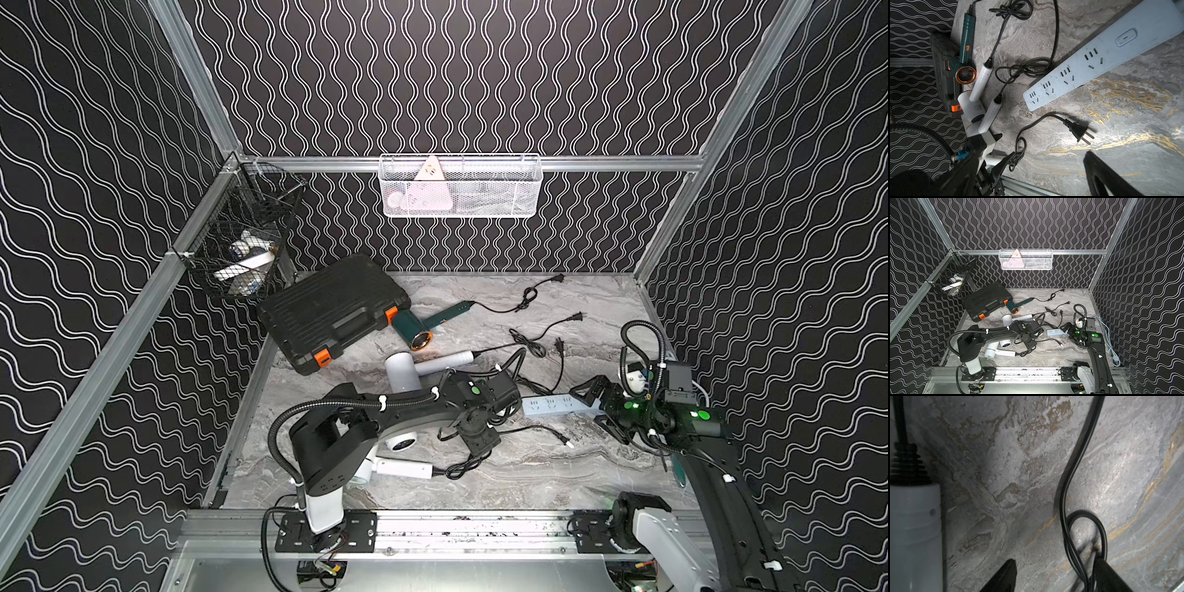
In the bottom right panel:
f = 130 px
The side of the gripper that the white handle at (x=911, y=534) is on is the left.
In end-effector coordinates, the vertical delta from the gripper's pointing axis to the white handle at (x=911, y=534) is 1.8cm up.
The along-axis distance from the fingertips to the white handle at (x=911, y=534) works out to 1.1cm.
